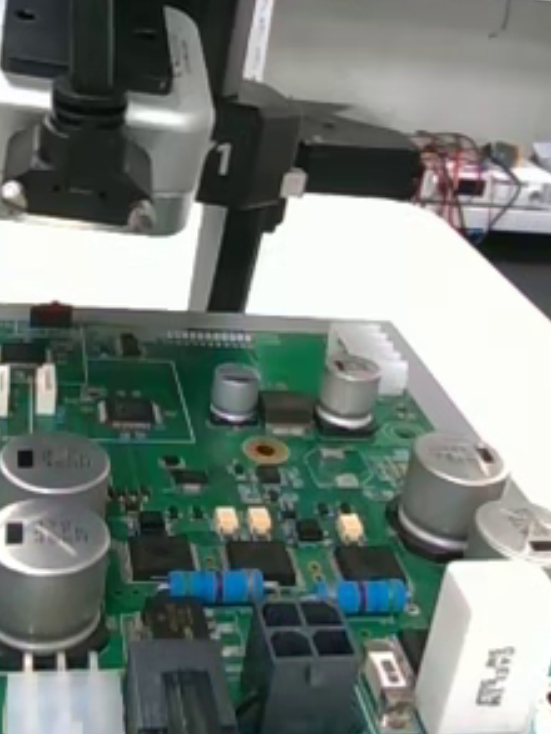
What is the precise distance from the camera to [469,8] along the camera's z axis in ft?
9.404

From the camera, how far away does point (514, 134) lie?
3.089 metres

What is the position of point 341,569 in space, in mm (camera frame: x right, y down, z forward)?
(11, 35, 172)

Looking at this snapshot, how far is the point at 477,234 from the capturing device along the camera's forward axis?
2.880 m

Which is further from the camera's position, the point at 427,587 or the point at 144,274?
the point at 144,274

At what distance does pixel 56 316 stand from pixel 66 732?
0.459 ft

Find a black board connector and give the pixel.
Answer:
[164,672]

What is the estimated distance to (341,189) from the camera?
8.945 feet

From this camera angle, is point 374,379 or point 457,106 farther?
point 457,106

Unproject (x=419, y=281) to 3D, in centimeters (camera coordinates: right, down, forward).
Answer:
(10.8, -6.5, 74.7)

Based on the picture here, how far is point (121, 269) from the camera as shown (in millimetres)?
666

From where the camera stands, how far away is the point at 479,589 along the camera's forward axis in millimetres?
134

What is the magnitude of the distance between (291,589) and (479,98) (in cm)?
303.4

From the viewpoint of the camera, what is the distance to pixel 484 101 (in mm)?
3014

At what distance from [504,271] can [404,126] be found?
0.564 metres

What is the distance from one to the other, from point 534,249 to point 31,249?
2.469 m

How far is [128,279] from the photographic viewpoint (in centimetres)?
65.3

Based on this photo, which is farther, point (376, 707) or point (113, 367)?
point (113, 367)
